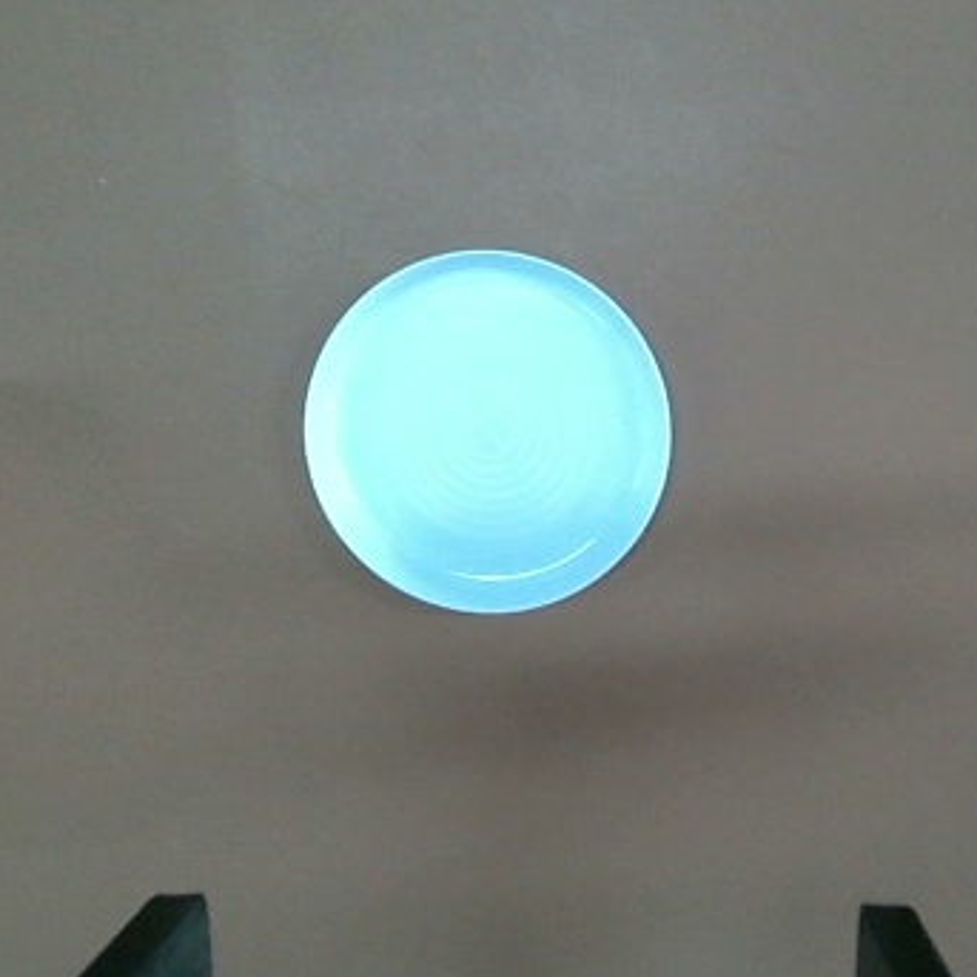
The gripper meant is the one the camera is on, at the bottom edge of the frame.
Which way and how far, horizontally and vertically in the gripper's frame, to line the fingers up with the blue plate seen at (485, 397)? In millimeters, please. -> It's 53 millimeters to the left and 80 millimeters up.
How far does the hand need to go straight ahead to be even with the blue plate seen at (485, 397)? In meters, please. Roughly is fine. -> 0.42 meters ahead.
